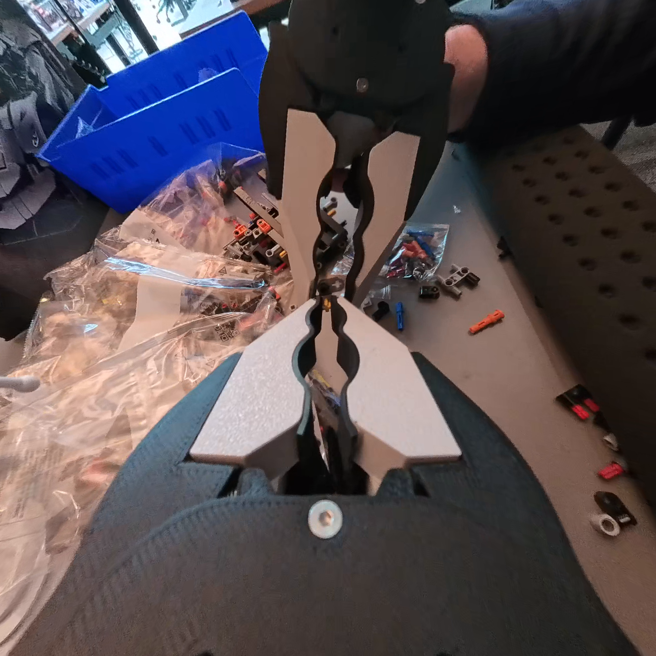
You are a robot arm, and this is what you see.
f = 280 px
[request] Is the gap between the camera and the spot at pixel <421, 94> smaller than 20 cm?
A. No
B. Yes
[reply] B. Yes
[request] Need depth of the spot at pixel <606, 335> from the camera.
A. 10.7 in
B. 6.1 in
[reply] B. 6.1 in
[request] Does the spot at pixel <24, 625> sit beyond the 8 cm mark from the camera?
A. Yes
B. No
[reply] A. Yes
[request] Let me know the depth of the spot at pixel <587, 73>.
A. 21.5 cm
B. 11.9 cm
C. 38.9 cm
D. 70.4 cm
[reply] A. 21.5 cm
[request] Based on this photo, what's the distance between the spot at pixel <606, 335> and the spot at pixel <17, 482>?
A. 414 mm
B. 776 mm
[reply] A. 414 mm
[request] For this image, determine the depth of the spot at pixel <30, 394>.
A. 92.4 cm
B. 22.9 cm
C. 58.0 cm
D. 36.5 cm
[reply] B. 22.9 cm
